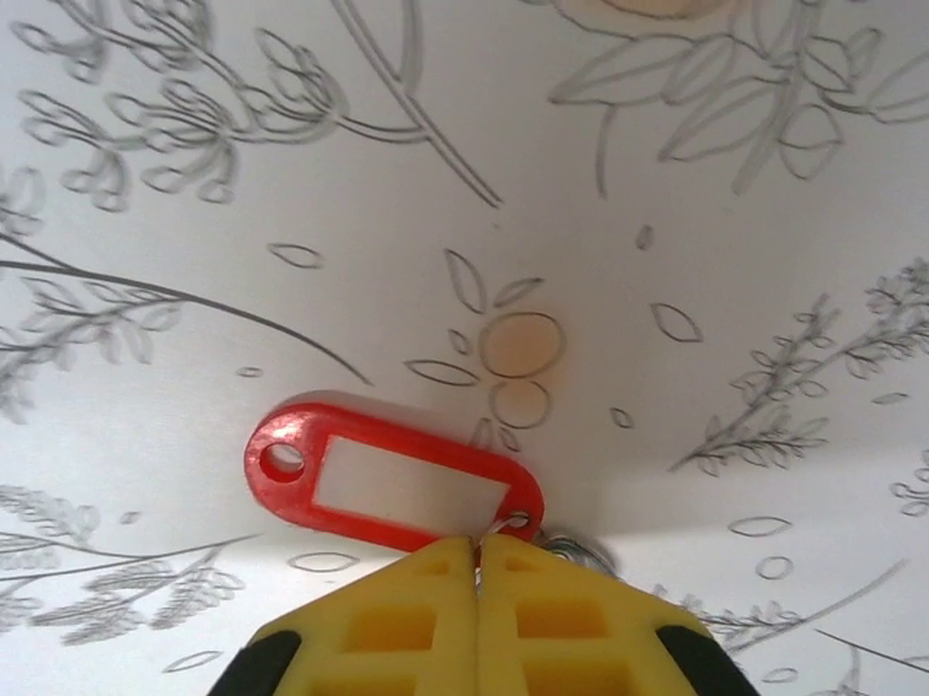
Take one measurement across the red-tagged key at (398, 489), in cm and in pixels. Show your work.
Real size ≈ 5.1 cm
Edge pixels: (247, 444), (536, 530)
Apparent size = √((536 - 247)² + (530 - 444)²) = 302 px
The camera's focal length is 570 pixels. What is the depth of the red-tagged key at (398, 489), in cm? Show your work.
Distance from the camera = focal length × real size / apparent size = 570 × 5.1 / 302 = 9.6 cm
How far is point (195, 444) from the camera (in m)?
0.09
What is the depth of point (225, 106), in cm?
7.2
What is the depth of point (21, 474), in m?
0.09
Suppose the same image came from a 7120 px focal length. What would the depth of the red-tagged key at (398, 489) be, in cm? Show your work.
Distance from the camera = focal length × real size / apparent size = 7120 × 5.1 / 302 = 120.2 cm
